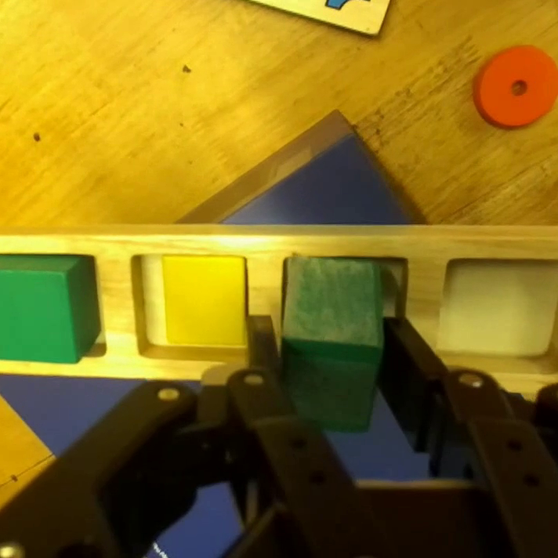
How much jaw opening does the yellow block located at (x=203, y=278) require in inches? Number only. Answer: 1.1
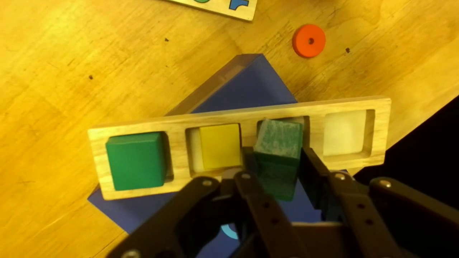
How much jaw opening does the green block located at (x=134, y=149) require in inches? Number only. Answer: 1.3
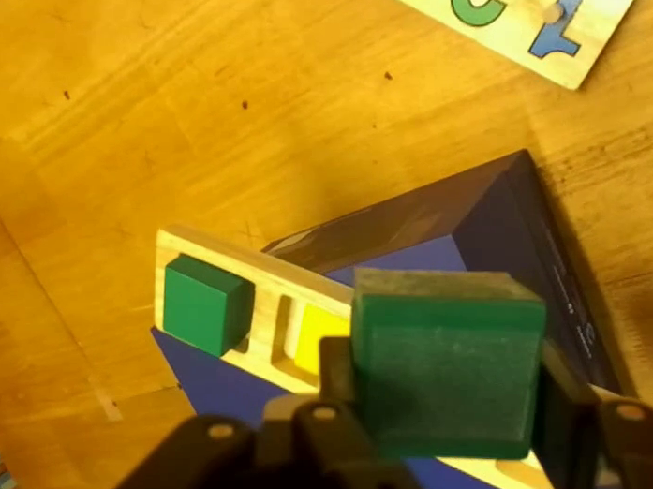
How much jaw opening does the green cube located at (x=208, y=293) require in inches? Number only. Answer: 1.5
